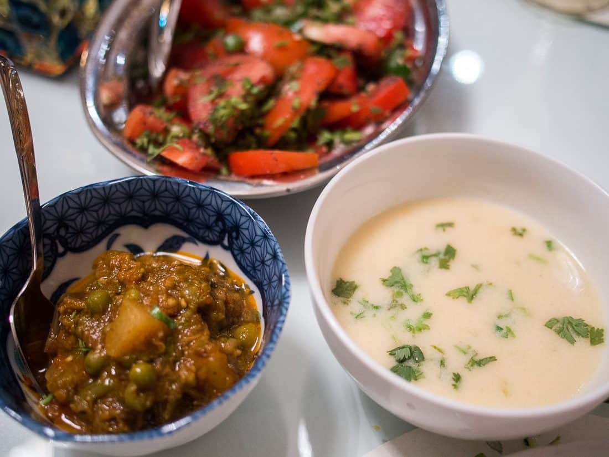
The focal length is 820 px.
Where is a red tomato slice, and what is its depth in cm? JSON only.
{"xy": [269, 162], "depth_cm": 39.1}
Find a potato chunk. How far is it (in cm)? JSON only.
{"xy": [133, 330], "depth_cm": 29.9}
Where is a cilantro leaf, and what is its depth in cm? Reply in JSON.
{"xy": [401, 284], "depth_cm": 34.4}
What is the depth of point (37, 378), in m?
0.32
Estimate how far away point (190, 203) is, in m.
0.36
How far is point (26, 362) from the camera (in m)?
0.32
